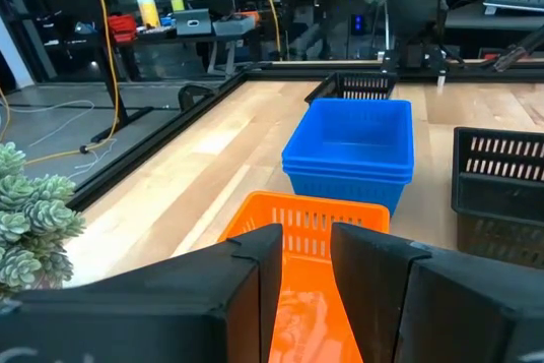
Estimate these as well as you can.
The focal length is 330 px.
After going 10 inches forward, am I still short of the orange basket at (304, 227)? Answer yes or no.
No.
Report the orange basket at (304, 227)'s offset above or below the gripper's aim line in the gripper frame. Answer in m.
Down 0.088 meters.
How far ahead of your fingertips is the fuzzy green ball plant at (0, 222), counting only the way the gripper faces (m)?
0.075 meters.
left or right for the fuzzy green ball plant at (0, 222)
Left.
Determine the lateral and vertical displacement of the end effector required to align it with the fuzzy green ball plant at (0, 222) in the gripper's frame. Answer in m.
Left 0.174 meters / down 0.032 meters.
